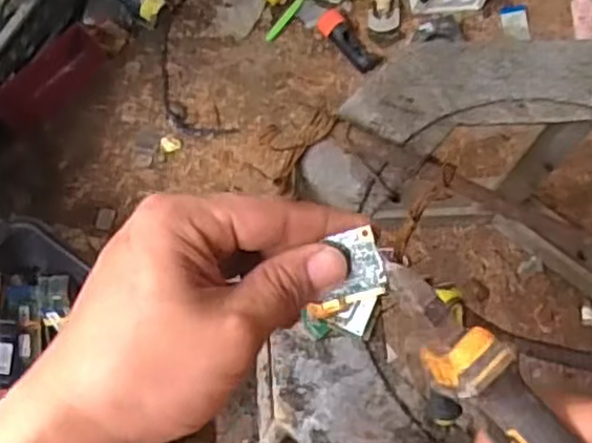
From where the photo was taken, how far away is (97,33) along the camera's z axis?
0.98 m

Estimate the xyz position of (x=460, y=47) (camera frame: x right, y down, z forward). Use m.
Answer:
(0.129, -0.136, 0.564)

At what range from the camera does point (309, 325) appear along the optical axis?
454 millimetres

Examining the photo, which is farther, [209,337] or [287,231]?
[287,231]

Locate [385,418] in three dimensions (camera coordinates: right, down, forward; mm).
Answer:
(54, 119, 440)

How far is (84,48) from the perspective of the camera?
38.14 inches

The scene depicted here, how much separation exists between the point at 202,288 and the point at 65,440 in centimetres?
6.3

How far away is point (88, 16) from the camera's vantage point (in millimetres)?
998

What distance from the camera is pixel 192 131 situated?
0.93 metres

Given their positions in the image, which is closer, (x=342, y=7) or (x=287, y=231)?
(x=287, y=231)

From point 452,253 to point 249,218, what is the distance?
638 mm

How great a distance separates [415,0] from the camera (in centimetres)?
101.7

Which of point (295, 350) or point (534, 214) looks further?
point (534, 214)

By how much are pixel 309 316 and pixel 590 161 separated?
25.13 inches

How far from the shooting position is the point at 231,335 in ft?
0.78

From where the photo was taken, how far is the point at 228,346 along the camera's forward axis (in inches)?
9.31

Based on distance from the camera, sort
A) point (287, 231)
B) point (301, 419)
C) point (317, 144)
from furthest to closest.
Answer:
1. point (317, 144)
2. point (301, 419)
3. point (287, 231)

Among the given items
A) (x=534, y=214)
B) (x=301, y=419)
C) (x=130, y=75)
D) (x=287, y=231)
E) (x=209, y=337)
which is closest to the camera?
(x=209, y=337)

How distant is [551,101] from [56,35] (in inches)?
26.77

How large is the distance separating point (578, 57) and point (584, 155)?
1.360 feet

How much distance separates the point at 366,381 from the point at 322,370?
28 mm

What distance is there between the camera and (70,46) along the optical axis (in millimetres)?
963

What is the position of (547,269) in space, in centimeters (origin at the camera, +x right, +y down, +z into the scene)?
(30.4, 5.8, 87.4)
